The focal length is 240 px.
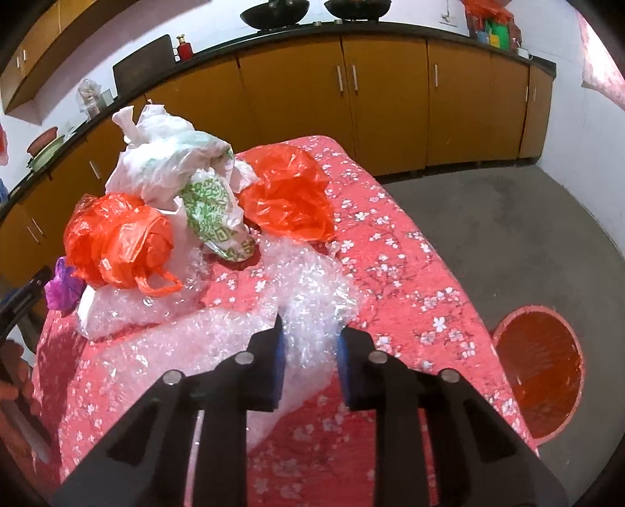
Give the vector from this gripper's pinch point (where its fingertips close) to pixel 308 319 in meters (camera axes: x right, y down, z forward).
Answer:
(-0.002, -0.008, -0.027)

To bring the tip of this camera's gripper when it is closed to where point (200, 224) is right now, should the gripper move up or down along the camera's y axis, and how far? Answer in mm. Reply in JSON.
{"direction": "up", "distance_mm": 60}

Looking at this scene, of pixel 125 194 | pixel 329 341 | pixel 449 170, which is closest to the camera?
pixel 329 341

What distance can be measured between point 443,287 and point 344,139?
92.5cm

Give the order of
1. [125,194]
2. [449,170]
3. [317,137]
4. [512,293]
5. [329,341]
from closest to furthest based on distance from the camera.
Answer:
[329,341] → [125,194] → [317,137] → [512,293] → [449,170]

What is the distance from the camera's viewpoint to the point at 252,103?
0.750 m

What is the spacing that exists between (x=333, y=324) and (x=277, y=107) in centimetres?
91.0

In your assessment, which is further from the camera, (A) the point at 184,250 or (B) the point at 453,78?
(B) the point at 453,78

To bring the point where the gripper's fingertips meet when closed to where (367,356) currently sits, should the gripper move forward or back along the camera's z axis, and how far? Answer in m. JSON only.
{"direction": "back", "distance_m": 0.050}

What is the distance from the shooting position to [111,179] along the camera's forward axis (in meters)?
0.183

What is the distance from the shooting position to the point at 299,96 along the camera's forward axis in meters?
0.760

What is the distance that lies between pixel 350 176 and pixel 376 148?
2.750ft

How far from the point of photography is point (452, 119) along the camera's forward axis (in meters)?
0.879

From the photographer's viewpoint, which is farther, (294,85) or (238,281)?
(294,85)

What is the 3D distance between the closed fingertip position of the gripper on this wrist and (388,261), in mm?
79

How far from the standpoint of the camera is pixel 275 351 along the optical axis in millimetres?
83

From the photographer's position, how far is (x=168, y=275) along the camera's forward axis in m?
0.144

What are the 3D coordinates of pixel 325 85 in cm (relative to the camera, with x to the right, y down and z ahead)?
(5.3, -64.3, 74.1)

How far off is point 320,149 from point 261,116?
628 millimetres

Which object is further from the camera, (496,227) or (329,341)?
(496,227)

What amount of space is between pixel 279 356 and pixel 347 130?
99.5 cm

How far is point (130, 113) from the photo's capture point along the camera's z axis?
13.9cm

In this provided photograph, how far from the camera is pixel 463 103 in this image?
2.660 ft

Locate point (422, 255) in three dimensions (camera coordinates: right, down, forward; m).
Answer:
(0.086, 0.000, 0.172)

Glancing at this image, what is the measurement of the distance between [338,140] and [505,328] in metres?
0.897

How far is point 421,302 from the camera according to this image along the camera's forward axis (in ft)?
0.478

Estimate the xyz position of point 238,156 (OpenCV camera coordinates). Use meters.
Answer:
(-0.122, -0.166, 0.368)
